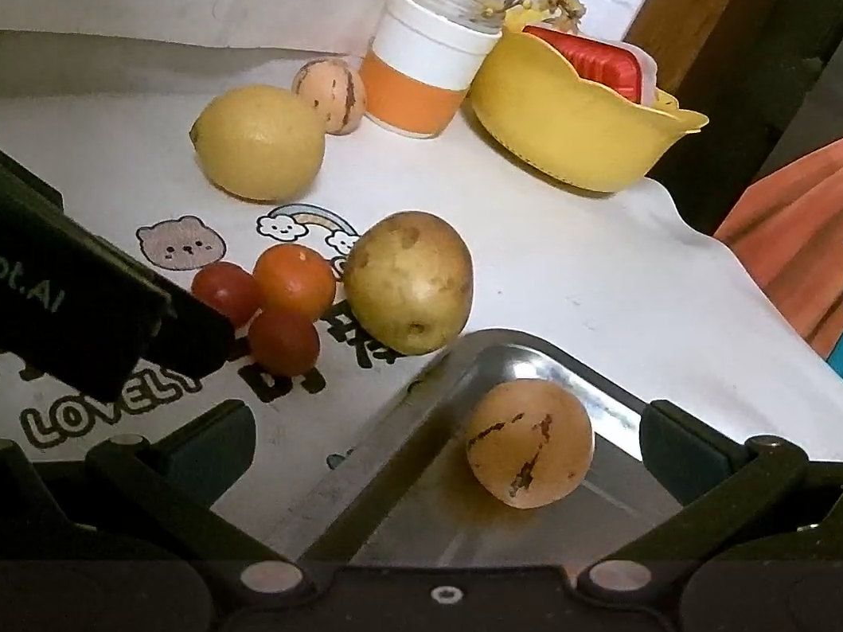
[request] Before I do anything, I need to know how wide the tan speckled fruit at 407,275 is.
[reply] 0.050 m.
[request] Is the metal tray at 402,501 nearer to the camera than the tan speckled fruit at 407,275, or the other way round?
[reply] The metal tray.
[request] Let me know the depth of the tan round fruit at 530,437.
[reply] 0.186 m.
